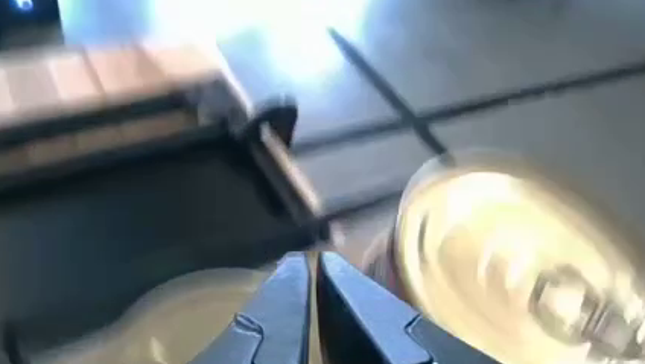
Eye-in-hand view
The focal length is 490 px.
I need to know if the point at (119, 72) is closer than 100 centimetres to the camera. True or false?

True.

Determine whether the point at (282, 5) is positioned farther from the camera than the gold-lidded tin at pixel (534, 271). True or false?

True.

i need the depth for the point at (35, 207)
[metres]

About 0.391 metres.

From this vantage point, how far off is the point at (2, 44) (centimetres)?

The camera is 172.5 centimetres from the point at (2, 44).

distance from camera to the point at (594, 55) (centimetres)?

I'd estimate 270.7 centimetres.

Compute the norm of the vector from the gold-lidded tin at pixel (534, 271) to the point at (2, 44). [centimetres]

Roughly 207.6 centimetres in a straight line.

